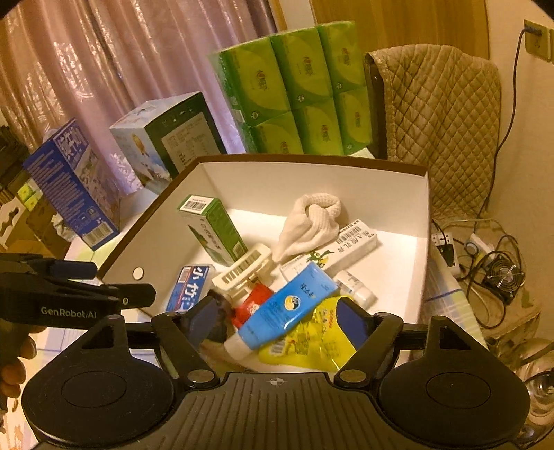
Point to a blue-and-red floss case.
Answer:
(190, 287)

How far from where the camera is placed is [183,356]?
6.5 centimetres

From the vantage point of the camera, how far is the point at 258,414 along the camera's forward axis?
45 millimetres

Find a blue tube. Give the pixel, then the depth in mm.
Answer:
[284, 308], 280 mm

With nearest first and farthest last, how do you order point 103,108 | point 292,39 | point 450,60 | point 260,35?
point 292,39 → point 450,60 → point 260,35 → point 103,108

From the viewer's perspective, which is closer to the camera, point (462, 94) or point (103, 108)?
point (462, 94)

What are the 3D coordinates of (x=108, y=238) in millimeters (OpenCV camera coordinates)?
(-392, -3, 514)

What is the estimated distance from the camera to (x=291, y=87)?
1.178 feet

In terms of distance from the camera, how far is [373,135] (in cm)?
50.1

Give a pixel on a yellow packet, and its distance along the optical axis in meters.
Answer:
[312, 343], 0.255 meters

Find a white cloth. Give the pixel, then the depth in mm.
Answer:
(312,222), 304 mm

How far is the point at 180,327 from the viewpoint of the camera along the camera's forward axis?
9.1 cm

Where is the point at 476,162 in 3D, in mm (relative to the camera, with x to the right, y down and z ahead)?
(573, -222, 554)

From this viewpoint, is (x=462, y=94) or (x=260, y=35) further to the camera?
(x=260, y=35)

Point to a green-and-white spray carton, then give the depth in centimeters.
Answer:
(215,228), 30.2 centimeters

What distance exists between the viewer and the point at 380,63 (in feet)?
1.319

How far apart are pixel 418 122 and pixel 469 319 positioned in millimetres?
454

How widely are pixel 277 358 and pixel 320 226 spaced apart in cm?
16.0

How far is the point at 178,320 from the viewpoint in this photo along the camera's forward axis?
94mm

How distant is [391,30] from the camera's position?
15.23 inches

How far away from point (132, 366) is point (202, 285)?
27.6 cm

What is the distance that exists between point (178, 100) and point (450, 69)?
60.1 centimetres
